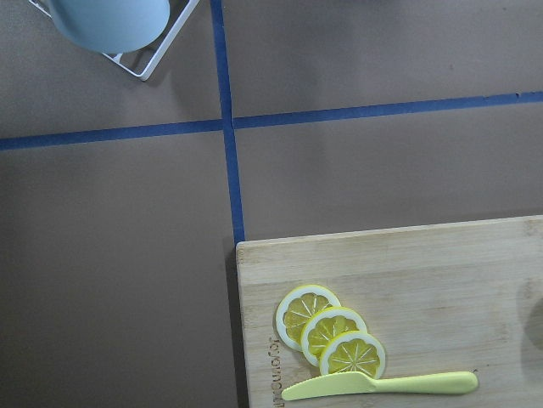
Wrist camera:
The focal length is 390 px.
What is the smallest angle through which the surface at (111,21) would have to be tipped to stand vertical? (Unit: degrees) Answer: About 34 deg
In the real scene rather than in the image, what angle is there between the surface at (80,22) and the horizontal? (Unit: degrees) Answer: About 56 deg
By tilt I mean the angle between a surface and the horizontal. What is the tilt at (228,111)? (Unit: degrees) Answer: About 0 deg
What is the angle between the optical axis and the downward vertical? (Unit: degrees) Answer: About 3 deg
